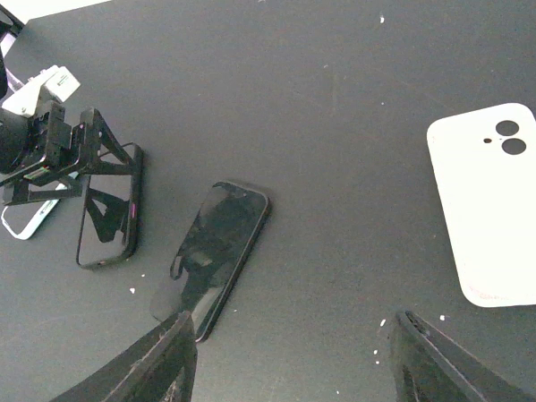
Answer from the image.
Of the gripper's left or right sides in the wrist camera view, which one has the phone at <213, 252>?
Left

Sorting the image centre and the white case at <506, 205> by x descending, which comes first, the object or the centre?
The object

